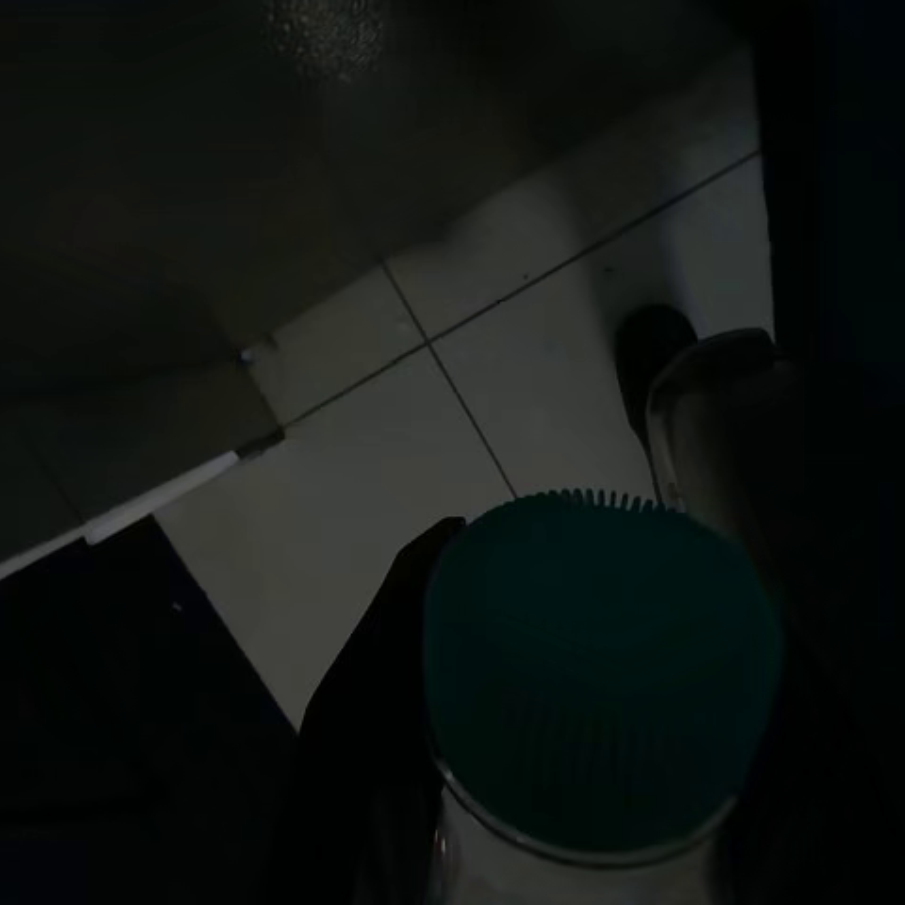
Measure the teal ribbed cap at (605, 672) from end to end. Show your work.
True size ≈ 3.2 cm
Endpoints: (425, 672), (777, 672)
Size in pixels = 777 − 425 = 352 px
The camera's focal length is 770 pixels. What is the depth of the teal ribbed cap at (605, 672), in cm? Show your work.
Depth = focal length × true size ÷ size in pixels = 770 × 3.2 ÷ 352 = 7.0 cm
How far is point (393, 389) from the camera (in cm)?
62.6
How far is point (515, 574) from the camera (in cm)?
7.3
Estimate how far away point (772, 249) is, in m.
0.58
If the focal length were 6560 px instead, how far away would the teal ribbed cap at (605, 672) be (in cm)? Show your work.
Depth = focal length × true size ÷ size in pixels = 6560 × 3.2 ÷ 352 = 59.6 cm
